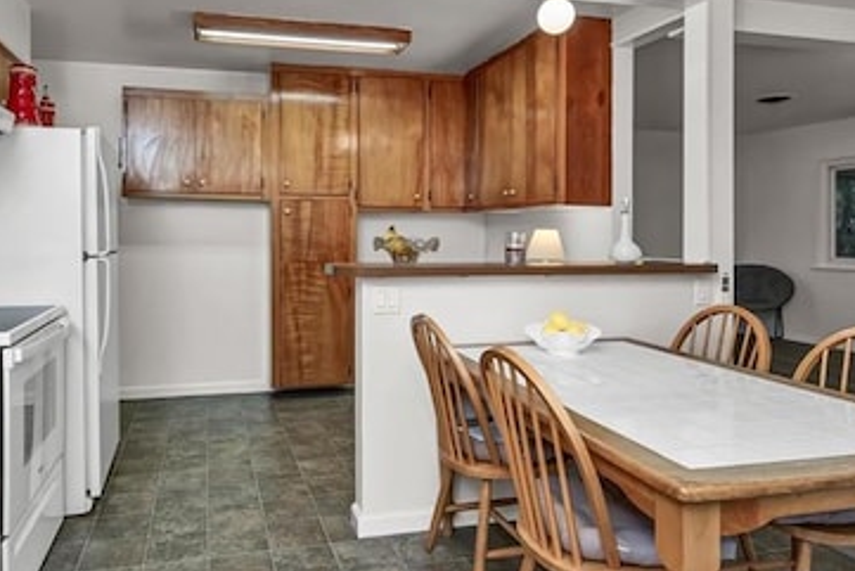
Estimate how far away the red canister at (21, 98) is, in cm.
306.4
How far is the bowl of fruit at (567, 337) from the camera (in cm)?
234.0
